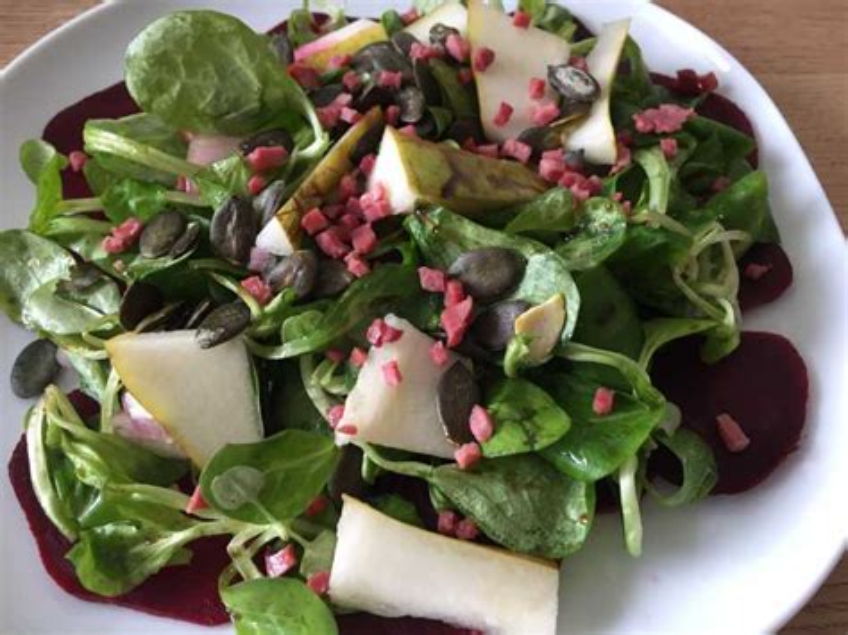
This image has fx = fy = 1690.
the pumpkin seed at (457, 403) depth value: 29.8 cm
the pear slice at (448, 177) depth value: 31.6 cm
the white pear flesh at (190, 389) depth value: 30.5 cm
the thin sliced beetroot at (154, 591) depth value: 30.3 cm
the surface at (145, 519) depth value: 30.1 cm
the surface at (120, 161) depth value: 33.8 cm
